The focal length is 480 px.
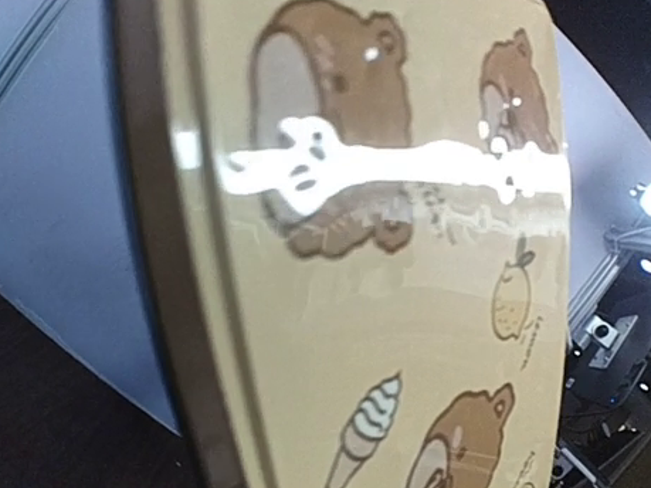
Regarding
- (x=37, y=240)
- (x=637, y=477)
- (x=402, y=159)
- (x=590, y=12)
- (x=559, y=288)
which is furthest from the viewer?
(x=637, y=477)

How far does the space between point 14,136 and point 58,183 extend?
0.405 ft

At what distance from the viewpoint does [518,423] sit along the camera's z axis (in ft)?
0.396

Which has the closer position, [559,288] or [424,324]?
[424,324]

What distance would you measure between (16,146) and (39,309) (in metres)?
0.281

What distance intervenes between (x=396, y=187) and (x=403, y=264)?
0.57 inches

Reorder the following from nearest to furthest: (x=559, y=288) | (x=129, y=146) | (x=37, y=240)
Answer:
1. (x=129, y=146)
2. (x=559, y=288)
3. (x=37, y=240)

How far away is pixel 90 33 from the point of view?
0.677m

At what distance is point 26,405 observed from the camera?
48.9 cm

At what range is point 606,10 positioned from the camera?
2002 mm

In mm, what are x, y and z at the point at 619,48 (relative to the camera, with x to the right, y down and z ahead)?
(1514, -1053, 2040)

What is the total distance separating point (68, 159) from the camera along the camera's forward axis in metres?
0.694

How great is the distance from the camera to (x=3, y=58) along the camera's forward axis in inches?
25.15

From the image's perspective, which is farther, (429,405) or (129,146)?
(429,405)

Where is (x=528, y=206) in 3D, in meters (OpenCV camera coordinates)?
(0.053, -0.011, 0.118)

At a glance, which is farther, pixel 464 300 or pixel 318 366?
pixel 464 300

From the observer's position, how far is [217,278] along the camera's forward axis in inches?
2.65

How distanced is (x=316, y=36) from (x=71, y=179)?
748 millimetres

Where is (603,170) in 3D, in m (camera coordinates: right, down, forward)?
(0.490, -0.139, 0.744)

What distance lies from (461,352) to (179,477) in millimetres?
620

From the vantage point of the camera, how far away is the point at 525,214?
4.61 inches

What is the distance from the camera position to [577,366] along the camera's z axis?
79.7 cm

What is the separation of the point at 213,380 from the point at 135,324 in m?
0.730
